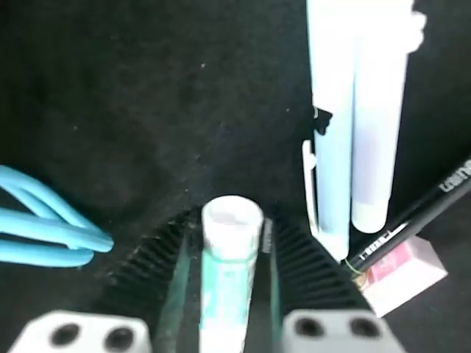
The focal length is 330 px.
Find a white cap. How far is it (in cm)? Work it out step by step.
Position in the image: (232, 218)
Edges: (232, 195), (232, 259)
Size in pixels = 259 - 195 = 64 px
Real size ≈ 2.3 cm
Distance = focal length × real size / size in pixels = 330 × 2.3 / 64 = 11.9 cm
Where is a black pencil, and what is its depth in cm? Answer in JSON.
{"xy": [455, 185], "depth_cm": 10.2}
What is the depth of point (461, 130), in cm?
10.2
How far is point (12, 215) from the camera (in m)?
0.095
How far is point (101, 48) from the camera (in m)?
0.098
